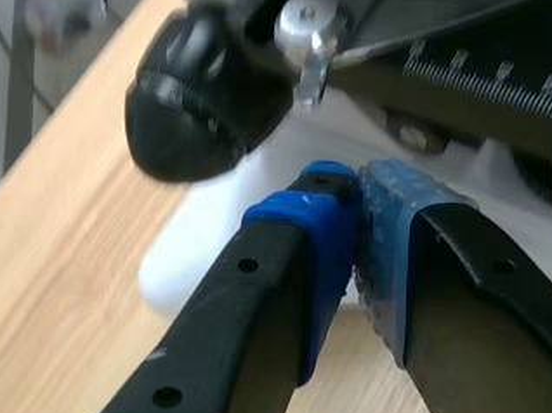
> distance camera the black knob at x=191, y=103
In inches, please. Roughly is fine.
9 in.
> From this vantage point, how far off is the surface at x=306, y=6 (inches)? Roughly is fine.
6 in.
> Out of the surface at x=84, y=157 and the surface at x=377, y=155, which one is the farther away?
The surface at x=84, y=157.
